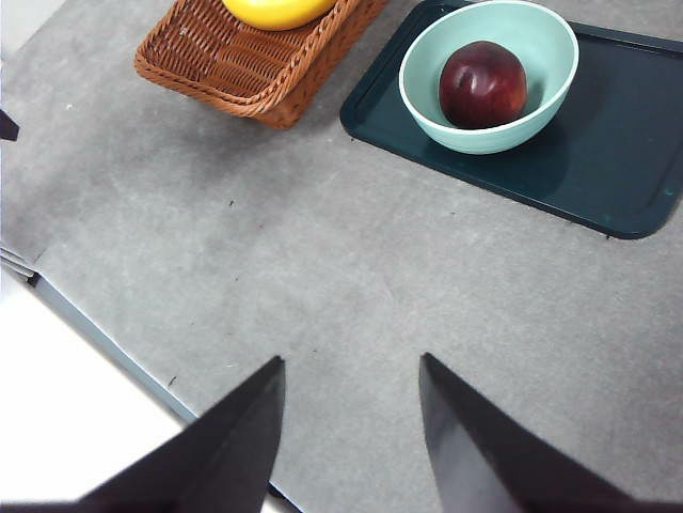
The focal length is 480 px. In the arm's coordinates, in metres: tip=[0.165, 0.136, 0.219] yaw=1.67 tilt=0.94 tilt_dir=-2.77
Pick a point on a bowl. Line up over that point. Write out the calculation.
Bowl: at (525, 27)
Going straight down, the gripper lands at: (465, 463)
Offset right in the picture ≈ 0.083 m
Offset up in the picture ≈ 0.287 m
Picture right, in the arm's axes = (cos(yaw), sin(yaw)) = (cos(1.67), sin(1.67)) = (-0.099, 0.995)
Picture up, in the arm's axes = (-sin(yaw), cos(yaw)) = (-0.995, -0.099)
Move = offset right × picture right + offset up × picture up = 0.083 × (-0.099, 0.995) + 0.287 × (-0.995, -0.099) = (-0.294, 0.054) m
Target = tip + move = (0.165, 0.136) + (-0.294, 0.054) = (-0.129, 0.190) m
Length of the move = √((-0.294)² + 0.054²) = 0.299 m
Lined up already (within 0.02 m)? 0.299 ≥ 0.02, so no
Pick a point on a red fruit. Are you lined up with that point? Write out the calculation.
Red fruit: at (482, 84)
Going straight down, the gripper lands at: (465, 463)
Offset right in the picture ≈ 0.046 m
Offset up in the picture ≈ 0.232 m
Picture right, in the arm's axes = (cos(yaw), sin(yaw)) = (cos(1.67), sin(1.67)) = (-0.099, 0.995)
Picture up, in the arm's axes = (-sin(yaw), cos(yaw)) = (-0.995, -0.099)
Move = offset right × picture right + offset up × picture up = 0.046 × (-0.099, 0.995) + 0.232 × (-0.995, -0.099) = (-0.235, 0.023) m
Target = tip + move = (0.165, 0.136) + (-0.235, 0.023) = (-0.070, 0.159) m
Length of the move = √((-0.235)² + 0.023²) = 0.236 m
Lined up (within 0.02 m)? 0.236 ≥ 0.02, so no
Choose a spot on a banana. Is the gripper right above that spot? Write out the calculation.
Banana: at (261, 16)
Going straight down, the gripper lands at: (465, 463)
Offset right in the picture ≈ -0.140 m
Offset up in the picture ≈ 0.393 m
Picture right, in the arm's axes = (cos(yaw), sin(yaw)) = (cos(1.67), sin(1.67)) = (-0.099, 0.995)
Picture up, in the arm's axes = (-sin(yaw), cos(yaw)) = (-0.995, -0.099)
Move = offset right × picture right + offset up × picture up = -0.140 × (-0.099, 0.995) + 0.393 × (-0.995, -0.099) = (-0.377, -0.178) m
Target = tip + move = (0.165, 0.136) + (-0.377, -0.178) = (-0.212, -0.042) m
Length of the move = √((-0.377)² + (-0.178)²) = 0.417 m
Lined up (within 0.02 m)? 0.417 ≥ 0.02, so no
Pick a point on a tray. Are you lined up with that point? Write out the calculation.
Tray: at (603, 168)
Going straight down, the gripper lands at: (465, 463)
Offset right in the picture ≈ 0.116 m
Offset up in the picture ≈ 0.184 m
Picture right, in the arm's axes = (cos(yaw), sin(yaw)) = (cos(1.67), sin(1.67)) = (-0.099, 0.995)
Picture up, in the arm's axes = (-sin(yaw), cos(yaw)) = (-0.995, -0.099)
Move = offset right × picture right + offset up × picture up = 0.116 × (-0.099, 0.995) + 0.184 × (-0.995, -0.099) = (-0.195, 0.097) m
Target = tip + move = (0.165, 0.136) + (-0.195, 0.097) = (-0.030, 0.233) m
Length of the move = √((-0.195)² + 0.097²) = 0.218 m
Lined up (within 0.02 m)? 0.218 ≥ 0.02, so no
